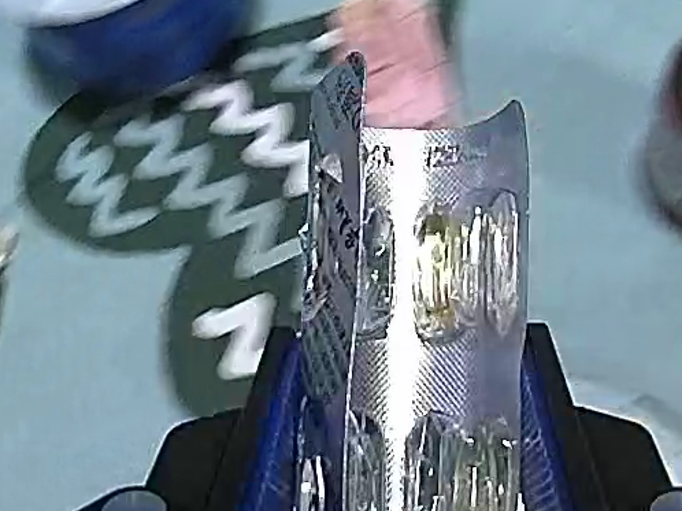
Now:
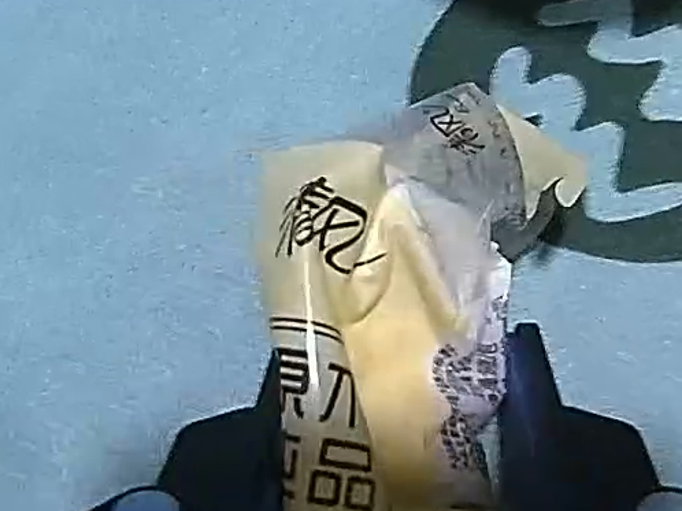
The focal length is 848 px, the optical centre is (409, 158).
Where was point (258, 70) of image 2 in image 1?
out of view
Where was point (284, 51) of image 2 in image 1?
out of view
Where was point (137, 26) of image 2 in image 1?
out of view
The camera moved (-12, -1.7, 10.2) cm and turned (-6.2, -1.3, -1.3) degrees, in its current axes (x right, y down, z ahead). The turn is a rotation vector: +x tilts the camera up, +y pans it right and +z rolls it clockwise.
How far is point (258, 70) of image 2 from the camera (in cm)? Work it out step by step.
Match in image 1: out of view, so can't triangulate
Depth by eye ≈ 15.8 cm
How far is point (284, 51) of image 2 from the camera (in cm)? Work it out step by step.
Match in image 1: out of view, so can't triangulate
Depth by eye ≈ 15.9 cm
